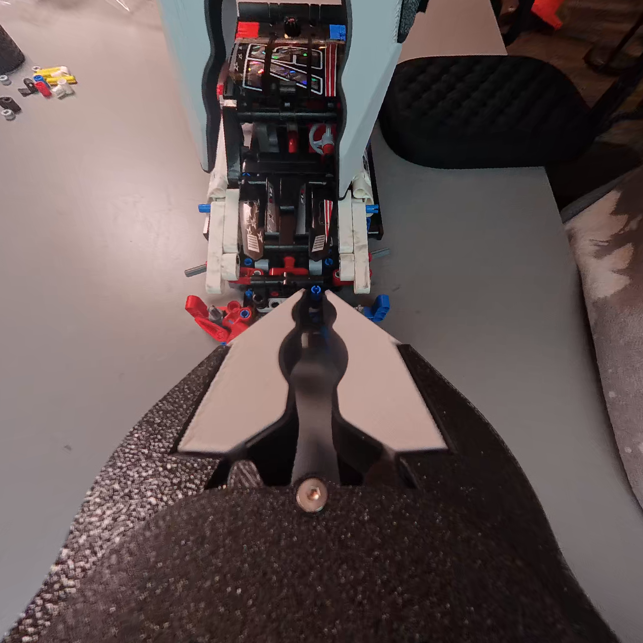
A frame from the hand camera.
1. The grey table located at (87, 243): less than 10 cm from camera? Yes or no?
no
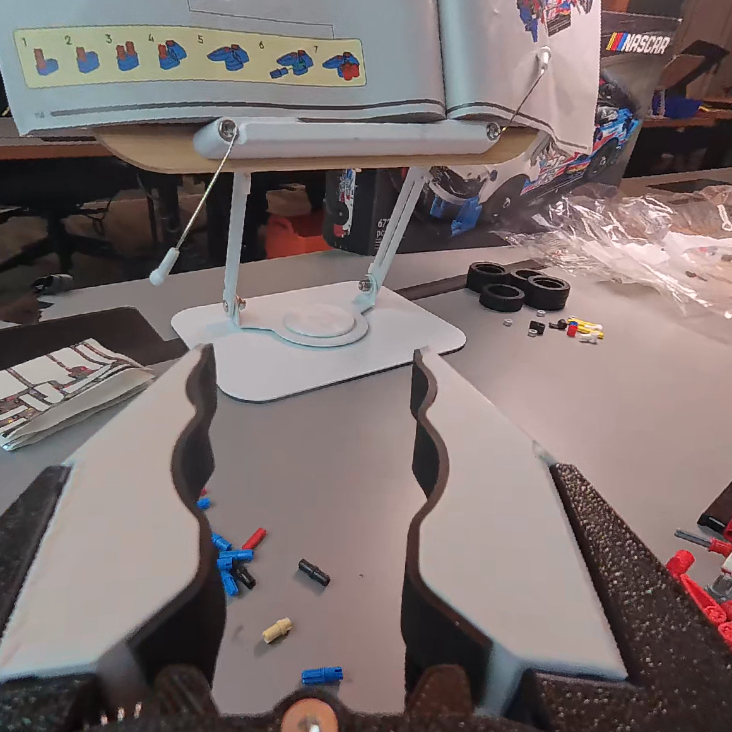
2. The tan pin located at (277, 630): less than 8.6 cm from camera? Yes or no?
no
